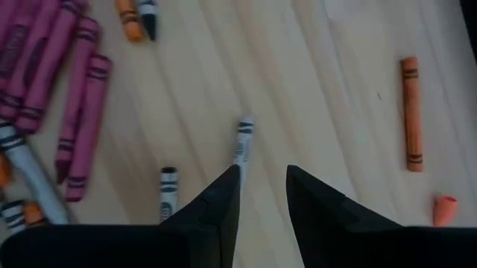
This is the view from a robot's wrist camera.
Question: If the thin silvery-grey wax crayon at pixel (242, 143) and the orange crayon at pixel (410, 112) traded places in a tray, with the orange crayon at pixel (410, 112) moving to where the thin silvery-grey wax crayon at pixel (242, 143) is, which way in the image would the orange crayon at pixel (410, 112) move, right or left?
A: left
B: right
Answer: A

Question: If a robot correctly reported which side of the orange crayon at pixel (410, 112) the thin silvery-grey wax crayon at pixel (242, 143) is on, what did it report, left or right?
A: left
B: right
Answer: A

